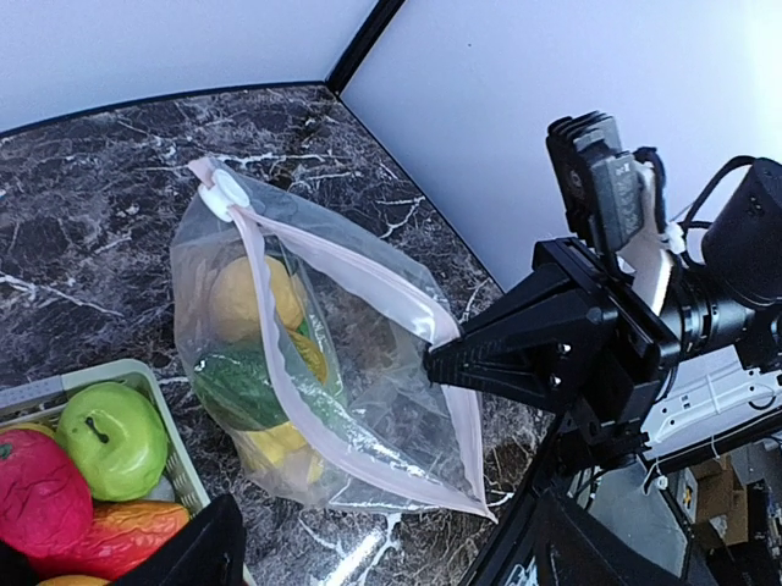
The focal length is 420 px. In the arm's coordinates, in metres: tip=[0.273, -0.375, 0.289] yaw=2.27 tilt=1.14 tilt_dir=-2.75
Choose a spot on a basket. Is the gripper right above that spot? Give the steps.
Basket: pixel (39, 402)
Going straight down, the gripper lands at: (202, 533)
Error right in the image ≈ -0.137 m
Error up in the image ≈ 0.055 m
Image right, in the arm's axes = (cos(yaw), sin(yaw)) = (cos(2.27), sin(2.27)) = (-0.644, 0.765)
Image up, in the arm's axes = (-sin(yaw), cos(yaw)) = (-0.765, -0.644)
Move = error right * image right + error up * image up = -0.137 * (-0.644, 0.765) + 0.055 * (-0.765, -0.644) = (0.046, -0.140) m
New position = tip + move = (0.273, -0.375) + (0.046, -0.140) = (0.319, -0.515) m
Length of the move = sqrt(0.046^2 + (-0.140)^2) = 0.147 m
Lined up (within 0.02 m)? 0.147 >= 0.02, so no
